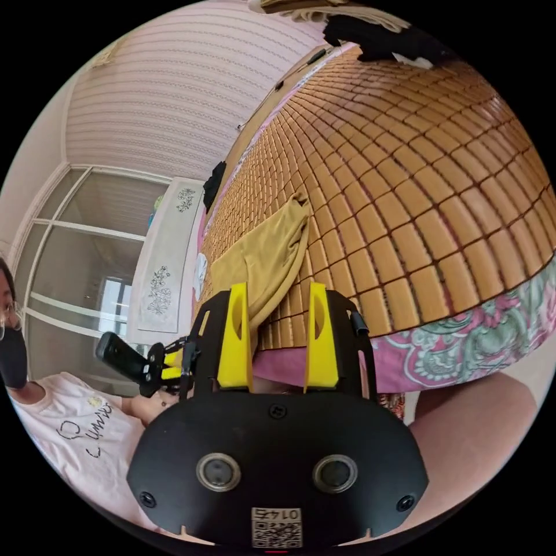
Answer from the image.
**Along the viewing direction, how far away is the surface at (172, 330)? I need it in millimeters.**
Looks like 1041 millimeters.

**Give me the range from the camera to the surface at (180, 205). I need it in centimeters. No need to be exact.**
Around 138 centimeters.

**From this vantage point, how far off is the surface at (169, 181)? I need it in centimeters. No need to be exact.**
Roughly 144 centimeters from the viewpoint.

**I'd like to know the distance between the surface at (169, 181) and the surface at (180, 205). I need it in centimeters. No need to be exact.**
I get 50 centimeters.

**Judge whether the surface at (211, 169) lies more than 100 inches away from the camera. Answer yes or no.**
no

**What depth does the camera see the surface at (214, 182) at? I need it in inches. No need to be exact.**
Close to 49 inches.

